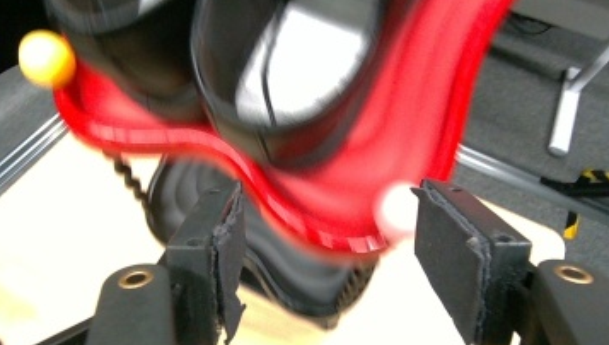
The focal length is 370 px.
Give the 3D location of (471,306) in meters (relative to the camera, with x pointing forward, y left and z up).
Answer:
(0.074, -0.034, -0.027)

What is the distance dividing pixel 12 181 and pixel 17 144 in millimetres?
64

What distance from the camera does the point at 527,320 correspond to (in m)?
0.067

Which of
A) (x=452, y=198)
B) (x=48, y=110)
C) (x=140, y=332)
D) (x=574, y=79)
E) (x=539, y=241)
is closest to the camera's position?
(x=140, y=332)

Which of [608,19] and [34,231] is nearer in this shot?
[34,231]

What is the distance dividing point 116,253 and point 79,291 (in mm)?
65

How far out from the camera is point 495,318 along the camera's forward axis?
0.071m

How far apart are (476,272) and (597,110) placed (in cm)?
190.1

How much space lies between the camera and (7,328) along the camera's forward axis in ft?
1.525

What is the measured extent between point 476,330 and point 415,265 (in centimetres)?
47.7

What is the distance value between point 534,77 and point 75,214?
1.765 m

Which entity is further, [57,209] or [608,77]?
[608,77]

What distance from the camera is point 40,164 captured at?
58.0 cm

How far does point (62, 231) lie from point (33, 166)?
0.130m

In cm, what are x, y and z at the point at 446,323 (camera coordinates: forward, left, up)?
(48.5, -18.7, -20.0)

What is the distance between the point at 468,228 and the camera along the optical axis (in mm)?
76

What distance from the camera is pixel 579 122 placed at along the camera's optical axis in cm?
150.2

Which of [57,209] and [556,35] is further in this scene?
[556,35]

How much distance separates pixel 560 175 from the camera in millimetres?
1381

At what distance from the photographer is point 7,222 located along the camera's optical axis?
1.748 ft

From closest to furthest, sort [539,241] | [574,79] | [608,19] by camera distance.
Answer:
[539,241], [608,19], [574,79]

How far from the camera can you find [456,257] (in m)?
0.079

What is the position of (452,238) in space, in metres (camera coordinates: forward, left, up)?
(0.080, -0.032, -0.014)
